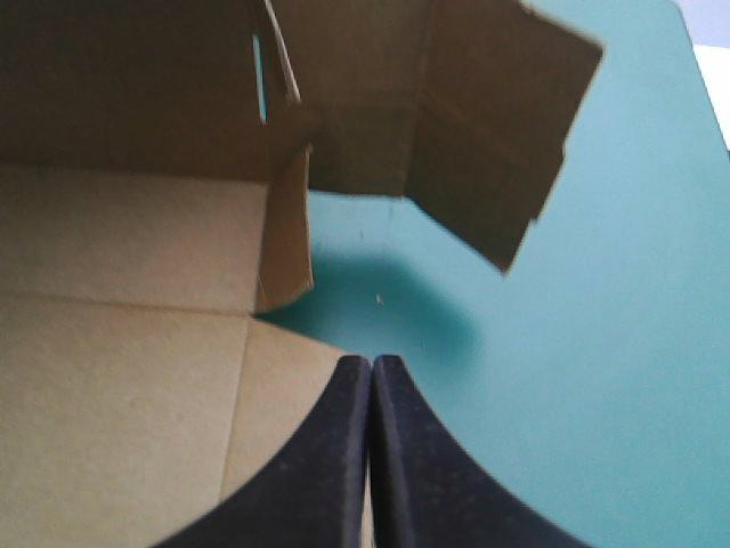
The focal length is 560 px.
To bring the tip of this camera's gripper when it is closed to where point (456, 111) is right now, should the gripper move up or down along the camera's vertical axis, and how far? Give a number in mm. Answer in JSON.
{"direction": "up", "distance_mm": 115}

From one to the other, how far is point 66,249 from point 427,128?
281mm

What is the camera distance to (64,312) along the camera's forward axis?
1.311ft

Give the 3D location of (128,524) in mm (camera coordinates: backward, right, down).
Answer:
(-333, -138, 162)

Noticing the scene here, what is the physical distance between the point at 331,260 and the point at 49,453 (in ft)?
0.751

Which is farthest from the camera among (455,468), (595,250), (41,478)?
(595,250)

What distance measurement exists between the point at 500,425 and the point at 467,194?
0.161 m

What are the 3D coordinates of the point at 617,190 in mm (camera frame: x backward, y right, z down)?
(-510, 228, -52)

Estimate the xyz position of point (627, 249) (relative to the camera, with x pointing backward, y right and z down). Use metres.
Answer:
(-0.475, 0.221, 0.002)

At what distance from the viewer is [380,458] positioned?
0.305 ft

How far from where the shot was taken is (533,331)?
1.409ft

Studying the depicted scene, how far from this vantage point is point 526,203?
35.5 cm

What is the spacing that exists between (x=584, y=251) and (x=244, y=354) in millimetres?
287

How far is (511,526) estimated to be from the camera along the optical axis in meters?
0.063

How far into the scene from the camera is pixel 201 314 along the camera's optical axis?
1.333ft

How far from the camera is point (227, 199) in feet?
1.498

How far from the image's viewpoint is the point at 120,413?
0.366m

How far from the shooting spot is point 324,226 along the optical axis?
47.3cm

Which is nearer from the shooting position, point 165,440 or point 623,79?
point 165,440

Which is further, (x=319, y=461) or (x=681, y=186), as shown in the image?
(x=681, y=186)

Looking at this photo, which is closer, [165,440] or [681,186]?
[165,440]

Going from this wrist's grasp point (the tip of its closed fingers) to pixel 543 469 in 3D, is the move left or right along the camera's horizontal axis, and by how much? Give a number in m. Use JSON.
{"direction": "right", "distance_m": 0.117}

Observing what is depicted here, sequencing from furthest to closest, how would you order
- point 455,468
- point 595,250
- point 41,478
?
point 595,250 → point 41,478 → point 455,468

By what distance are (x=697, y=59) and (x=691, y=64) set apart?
14mm

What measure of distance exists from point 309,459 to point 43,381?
0.362 meters

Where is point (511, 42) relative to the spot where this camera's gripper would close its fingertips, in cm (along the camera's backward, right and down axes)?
(-15.6, 7.1, -13.3)

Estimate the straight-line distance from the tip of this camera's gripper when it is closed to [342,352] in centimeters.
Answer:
29.2
